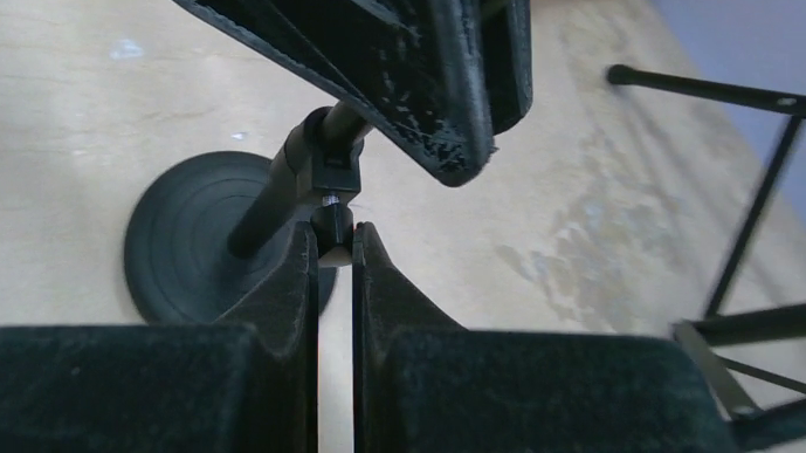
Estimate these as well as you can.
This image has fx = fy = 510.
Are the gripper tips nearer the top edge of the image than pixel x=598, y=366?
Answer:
yes
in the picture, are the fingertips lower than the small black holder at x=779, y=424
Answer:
no
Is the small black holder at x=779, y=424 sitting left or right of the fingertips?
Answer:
right
